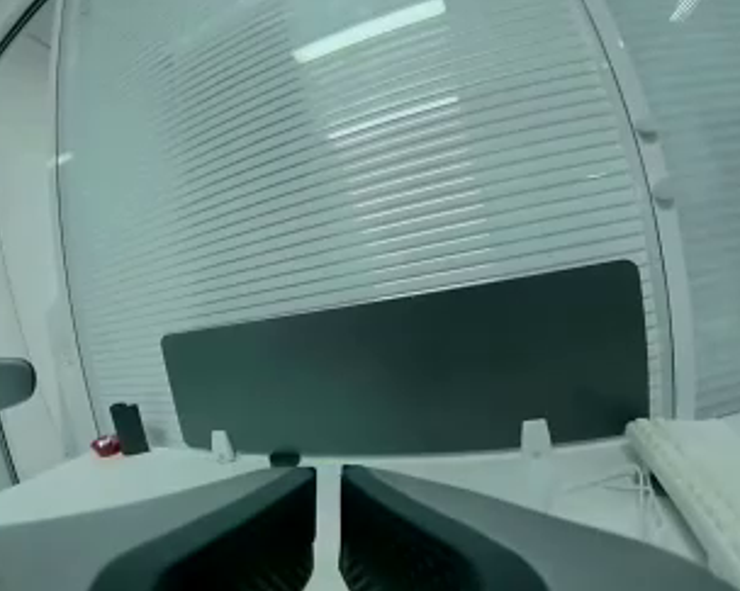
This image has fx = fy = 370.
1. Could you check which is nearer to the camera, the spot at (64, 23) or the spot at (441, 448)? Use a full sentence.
In this photo, of the spot at (64, 23) and the spot at (441, 448), the one closer to the camera is the spot at (441, 448).
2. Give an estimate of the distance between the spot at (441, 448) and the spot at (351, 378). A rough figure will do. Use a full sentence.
The actual distance between the spot at (441, 448) and the spot at (351, 378) is close to 17 centimeters.
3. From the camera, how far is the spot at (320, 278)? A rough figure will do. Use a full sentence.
The camera depth at the spot at (320, 278) is 57 centimeters.
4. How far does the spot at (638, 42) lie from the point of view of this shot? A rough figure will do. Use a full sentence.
The depth of the spot at (638, 42) is 41 centimeters.
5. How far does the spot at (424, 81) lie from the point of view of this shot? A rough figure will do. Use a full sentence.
The spot at (424, 81) lies at roughly 50 centimeters from the camera.
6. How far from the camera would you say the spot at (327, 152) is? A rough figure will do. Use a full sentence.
In this image, the depth of the spot at (327, 152) is roughly 55 centimeters.
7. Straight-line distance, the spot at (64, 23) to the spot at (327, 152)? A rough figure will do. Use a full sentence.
The real-world distance between the spot at (64, 23) and the spot at (327, 152) is approximately 105 centimeters.
